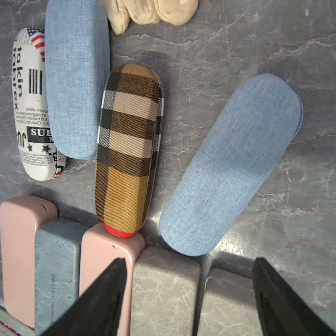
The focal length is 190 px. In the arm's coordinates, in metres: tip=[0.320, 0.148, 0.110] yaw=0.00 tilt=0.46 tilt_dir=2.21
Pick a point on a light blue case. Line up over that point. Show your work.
Light blue case: pixel (231, 166)
Spot straight below the gripper: (211, 218)
Gap right in the picture: about 0.016 m
Gap up in the picture: about 0.043 m
Picture right, in the arm's axes = (cos(yaw), sin(yaw)) = (cos(0.00), sin(0.00)) = (1.000, 0.000)
Picture up, in the arm's axes = (-sin(yaw), cos(yaw)) = (0.000, 1.000)
Move = gap right * picture right + gap up * picture up = 0.016 * (1.000, 0.000) + 0.043 * (0.000, 1.000) = (0.016, 0.043) m
Goal = tip + move = (0.320, 0.148) + (0.016, 0.043) = (0.336, 0.191) m
Length of the move = sqrt(0.016^2 + 0.043^2) = 0.046 m
Lined up before the move (within 0.02 m)? 0.046 >= 0.02, so no
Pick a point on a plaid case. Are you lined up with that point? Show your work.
Plaid case: pixel (127, 151)
Spot straight below the gripper: (211, 218)
Gap right in the picture: about -0.074 m
Gap up in the picture: about 0.053 m
Picture right, in the arm's axes = (cos(yaw), sin(yaw)) = (cos(0.00), sin(0.00)) = (1.000, 0.000)
Picture up, in the arm's axes = (-sin(yaw), cos(yaw)) = (0.000, 1.000)
Move = gap right * picture right + gap up * picture up = -0.074 * (1.000, 0.000) + 0.053 * (0.000, 1.000) = (-0.074, 0.053) m
Goal = tip + move = (0.320, 0.148) + (-0.074, 0.053) = (0.246, 0.201) m
Length of the move = sqrt((-0.074)^2 + 0.053^2) = 0.091 m
Lined up (within 0.02 m)? 0.091 >= 0.02, so no
